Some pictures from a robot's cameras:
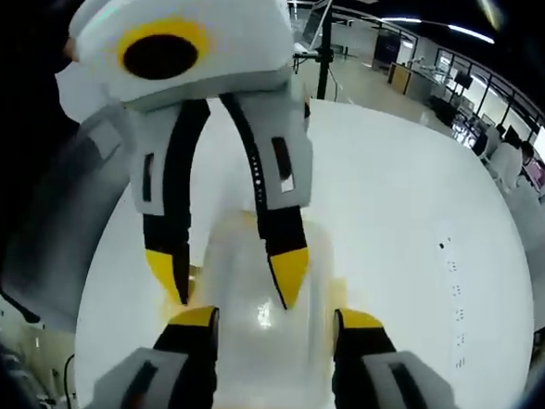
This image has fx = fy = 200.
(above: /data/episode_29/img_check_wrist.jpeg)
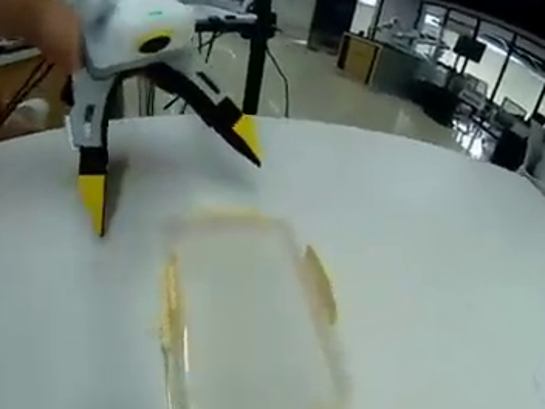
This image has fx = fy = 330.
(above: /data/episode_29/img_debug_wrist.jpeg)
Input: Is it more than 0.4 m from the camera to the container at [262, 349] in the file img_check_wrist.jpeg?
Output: nope
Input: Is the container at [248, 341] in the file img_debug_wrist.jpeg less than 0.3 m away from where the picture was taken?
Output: yep
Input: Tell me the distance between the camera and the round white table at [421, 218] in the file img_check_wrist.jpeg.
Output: 0.270 m, roughly.
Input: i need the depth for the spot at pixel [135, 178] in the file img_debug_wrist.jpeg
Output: I'd say 0.306 m.
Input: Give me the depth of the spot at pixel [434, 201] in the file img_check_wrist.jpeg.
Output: Somewhere near 0.297 m.
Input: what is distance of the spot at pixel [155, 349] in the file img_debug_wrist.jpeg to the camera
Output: About 0.169 m.
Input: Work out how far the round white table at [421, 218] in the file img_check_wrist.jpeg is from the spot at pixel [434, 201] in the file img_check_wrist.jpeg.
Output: That's roughly 0.079 m.
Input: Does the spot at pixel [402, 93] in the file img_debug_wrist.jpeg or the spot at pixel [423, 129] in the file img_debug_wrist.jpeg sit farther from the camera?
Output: The spot at pixel [402, 93] in the file img_debug_wrist.jpeg sits farther back.
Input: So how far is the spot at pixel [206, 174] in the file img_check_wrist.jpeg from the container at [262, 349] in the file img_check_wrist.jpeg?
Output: roughly 0.278 m
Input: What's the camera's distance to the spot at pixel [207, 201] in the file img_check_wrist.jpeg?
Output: That's 0.284 m.
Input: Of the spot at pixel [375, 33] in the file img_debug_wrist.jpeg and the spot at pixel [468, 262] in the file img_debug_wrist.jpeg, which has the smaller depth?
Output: Going with the spot at pixel [468, 262] in the file img_debug_wrist.jpeg.
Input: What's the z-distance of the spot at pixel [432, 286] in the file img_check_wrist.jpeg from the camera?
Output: It's roughly 0.196 m from the lens.
